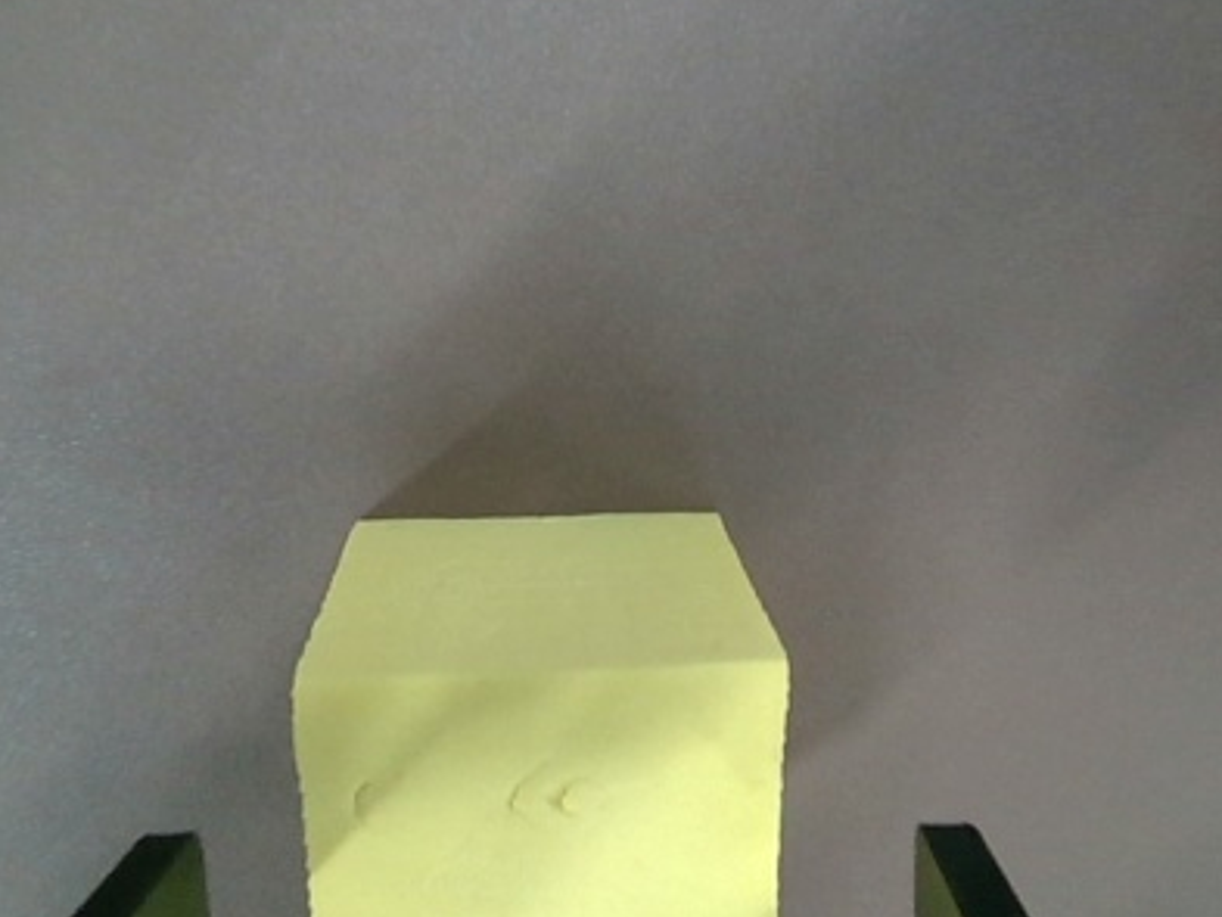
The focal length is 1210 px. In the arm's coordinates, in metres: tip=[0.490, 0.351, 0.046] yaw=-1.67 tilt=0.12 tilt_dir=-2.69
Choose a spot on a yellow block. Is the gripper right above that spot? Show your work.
Yellow block: at (542, 797)
Spot straight below the gripper: (562, 850)
Gap right in the image: about -0.002 m
Gap up in the image: about 0.015 m
Image right, in the arm's axes = (cos(yaw), sin(yaw)) = (cos(-1.67), sin(-1.67)) = (-0.099, -0.995)
Image up, in the arm's axes = (-sin(yaw), cos(yaw)) = (0.995, -0.099)
Move = gap right * image right + gap up * image up = -0.002 * (-0.099, -0.995) + 0.015 * (0.995, -0.099) = (0.015, 0.001) m
Target = tip + move = (0.490, 0.351) + (0.015, 0.001) = (0.505, 0.352) m
Length of the move = sqrt(0.015^2 + 0.001^2) = 0.015 m
Lined up (within 0.02 m)? 0.015 < 0.02, so yes
